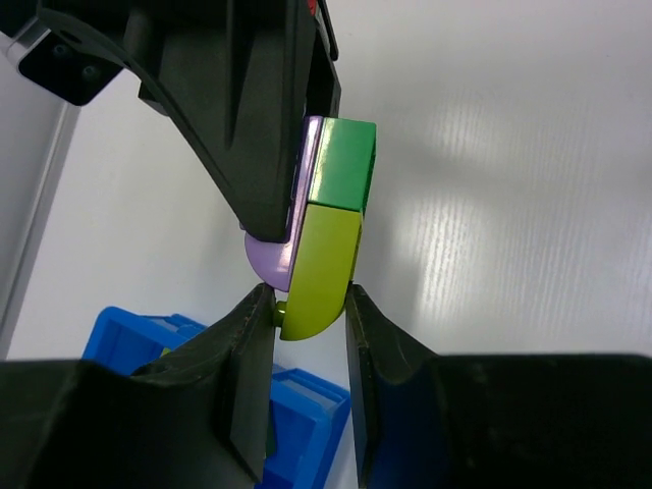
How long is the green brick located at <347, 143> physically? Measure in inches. 1.1 inches
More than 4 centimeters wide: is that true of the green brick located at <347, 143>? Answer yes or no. No
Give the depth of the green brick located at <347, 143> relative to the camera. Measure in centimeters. 12.8 centimeters
